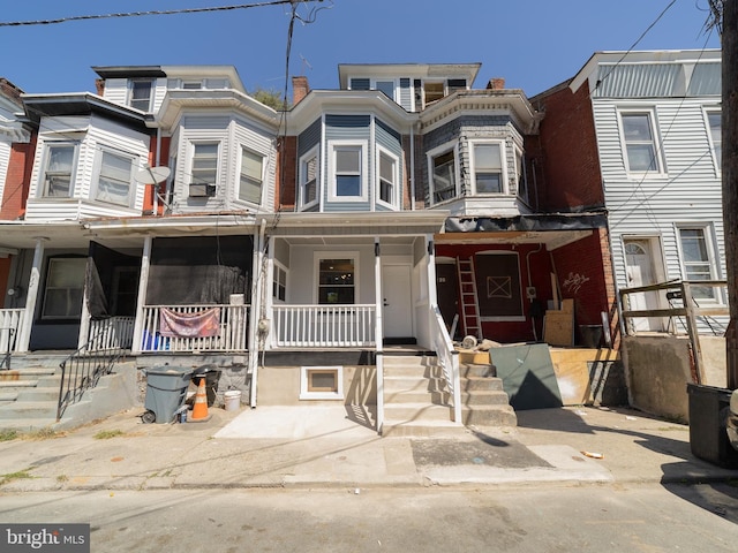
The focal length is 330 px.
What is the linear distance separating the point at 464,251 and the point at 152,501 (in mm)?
9072

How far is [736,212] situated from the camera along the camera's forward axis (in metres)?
4.45

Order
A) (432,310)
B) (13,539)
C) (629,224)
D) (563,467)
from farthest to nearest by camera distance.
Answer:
(629,224), (432,310), (563,467), (13,539)

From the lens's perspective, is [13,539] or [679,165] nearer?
[13,539]

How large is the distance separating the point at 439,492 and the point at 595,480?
1860mm

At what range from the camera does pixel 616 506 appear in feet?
11.1

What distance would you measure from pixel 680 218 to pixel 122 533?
12.5 meters

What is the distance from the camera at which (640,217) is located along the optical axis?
345 inches

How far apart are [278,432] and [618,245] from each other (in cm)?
910

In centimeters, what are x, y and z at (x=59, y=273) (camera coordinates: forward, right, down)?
(966, -896, -8)

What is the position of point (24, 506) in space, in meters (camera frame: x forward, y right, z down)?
(3.46, -3.57, 2.38)

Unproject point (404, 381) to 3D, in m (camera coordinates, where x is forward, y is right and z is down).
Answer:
(6.44, 0.68, 2.03)

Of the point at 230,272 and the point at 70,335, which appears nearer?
the point at 230,272

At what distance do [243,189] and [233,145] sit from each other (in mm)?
1295

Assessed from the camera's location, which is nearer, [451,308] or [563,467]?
[563,467]

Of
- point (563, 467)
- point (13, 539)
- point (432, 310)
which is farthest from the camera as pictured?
point (432, 310)

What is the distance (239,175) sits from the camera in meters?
10.0

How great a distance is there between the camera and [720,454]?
4.18 m

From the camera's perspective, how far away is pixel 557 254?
9984 millimetres

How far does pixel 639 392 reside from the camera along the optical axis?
24.0ft

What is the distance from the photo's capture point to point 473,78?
1254 cm

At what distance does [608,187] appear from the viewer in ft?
29.3

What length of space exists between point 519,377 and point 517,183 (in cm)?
579
